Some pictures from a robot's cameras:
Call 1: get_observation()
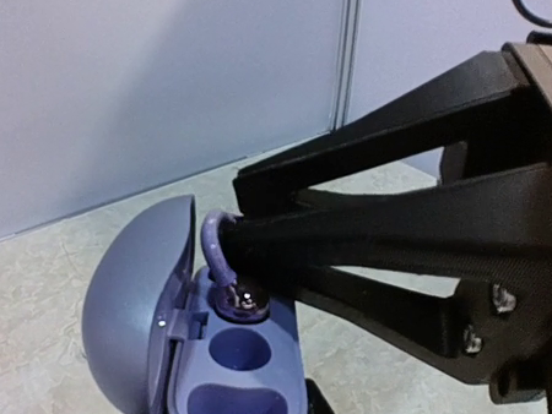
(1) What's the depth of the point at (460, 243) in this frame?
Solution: ~68 millimeters
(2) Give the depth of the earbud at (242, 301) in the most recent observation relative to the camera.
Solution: ~92 millimeters
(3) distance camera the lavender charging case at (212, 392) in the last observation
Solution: ~73 millimeters
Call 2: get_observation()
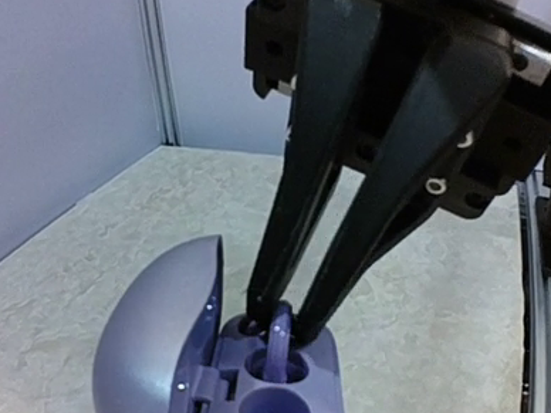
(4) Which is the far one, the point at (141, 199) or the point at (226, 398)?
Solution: the point at (141, 199)
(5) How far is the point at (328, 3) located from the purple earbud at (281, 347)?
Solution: ~81 millimeters
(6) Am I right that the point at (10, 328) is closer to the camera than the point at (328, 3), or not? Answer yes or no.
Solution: no
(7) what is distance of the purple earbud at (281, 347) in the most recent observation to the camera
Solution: ~96 millimeters
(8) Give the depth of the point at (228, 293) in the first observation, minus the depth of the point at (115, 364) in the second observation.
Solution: 24 millimeters
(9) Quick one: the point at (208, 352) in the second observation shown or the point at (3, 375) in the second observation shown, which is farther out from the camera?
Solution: the point at (3, 375) in the second observation shown
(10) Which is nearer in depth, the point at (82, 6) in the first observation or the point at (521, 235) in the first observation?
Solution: the point at (521, 235) in the first observation
